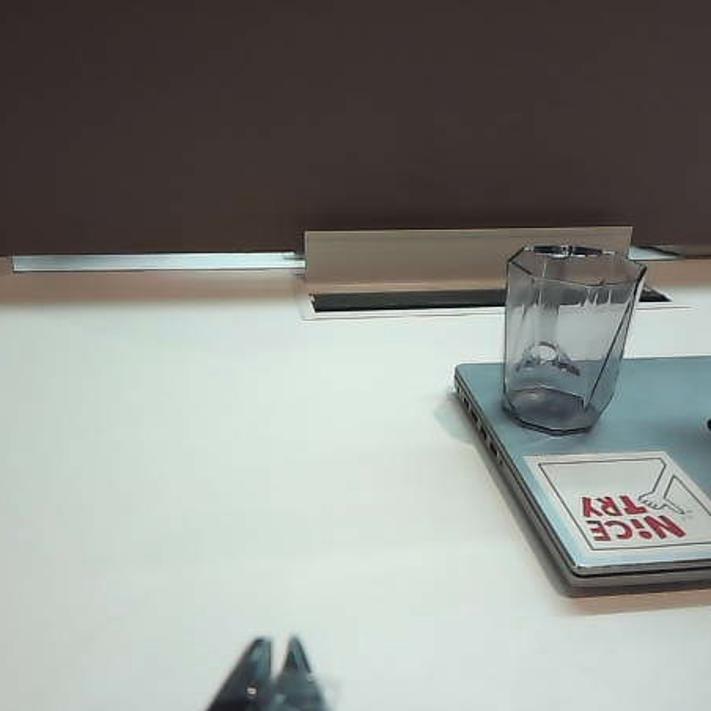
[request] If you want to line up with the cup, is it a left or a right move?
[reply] My answer: right.
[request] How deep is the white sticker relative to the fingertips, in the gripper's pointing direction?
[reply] 0.250 m from the fingertips.
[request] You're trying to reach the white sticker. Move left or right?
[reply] Pretty sure it's right.
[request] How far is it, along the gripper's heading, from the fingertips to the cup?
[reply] About 0.323 m along the axis.
